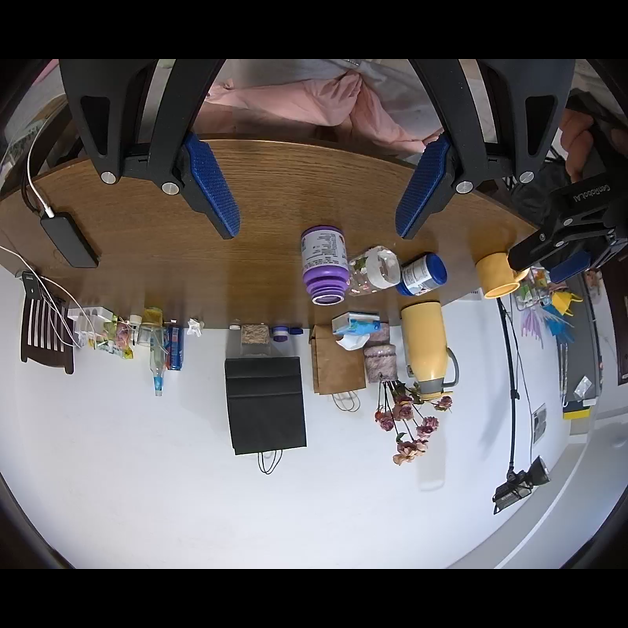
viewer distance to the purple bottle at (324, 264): 11.7 in
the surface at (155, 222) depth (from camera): 10.0 in
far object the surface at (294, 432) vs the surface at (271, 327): The surface at (271, 327)
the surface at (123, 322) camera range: 25.4 in
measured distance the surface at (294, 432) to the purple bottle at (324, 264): 25.1 in
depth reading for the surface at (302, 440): 28.1 in
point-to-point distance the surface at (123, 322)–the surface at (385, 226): 34.0 in
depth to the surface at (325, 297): 12.5 in
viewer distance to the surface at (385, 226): 12.9 in
